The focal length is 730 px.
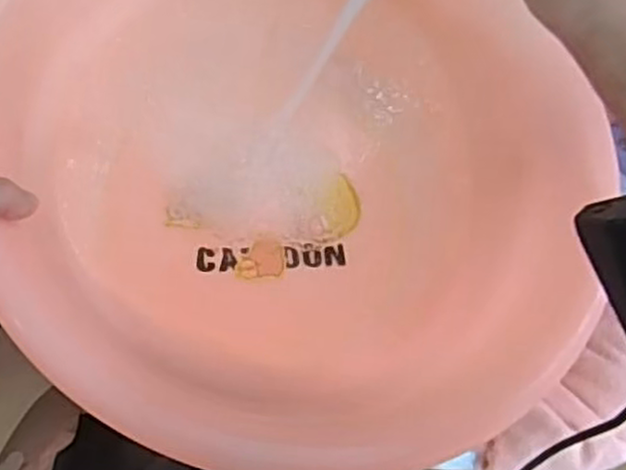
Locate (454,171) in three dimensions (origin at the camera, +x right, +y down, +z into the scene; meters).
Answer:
(0.102, -0.048, 0.547)

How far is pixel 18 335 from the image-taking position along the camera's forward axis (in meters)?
0.346

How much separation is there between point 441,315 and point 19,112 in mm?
303

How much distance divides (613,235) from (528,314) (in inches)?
5.35

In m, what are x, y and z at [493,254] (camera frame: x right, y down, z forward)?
(0.119, 0.012, 0.504)

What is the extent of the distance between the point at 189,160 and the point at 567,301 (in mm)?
274

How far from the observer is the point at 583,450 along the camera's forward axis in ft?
1.680

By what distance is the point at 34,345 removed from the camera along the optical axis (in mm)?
347

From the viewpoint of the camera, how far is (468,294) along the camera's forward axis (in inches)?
19.63

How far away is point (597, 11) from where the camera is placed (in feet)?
0.926

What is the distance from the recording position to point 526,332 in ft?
1.468

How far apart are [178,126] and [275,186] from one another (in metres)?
0.085

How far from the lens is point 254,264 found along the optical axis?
53.2 centimetres

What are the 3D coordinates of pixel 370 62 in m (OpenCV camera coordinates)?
(0.044, -0.140, 0.589)

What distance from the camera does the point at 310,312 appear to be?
20.62 inches

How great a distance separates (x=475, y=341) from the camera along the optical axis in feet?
1.522

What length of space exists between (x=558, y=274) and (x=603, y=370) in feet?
0.340
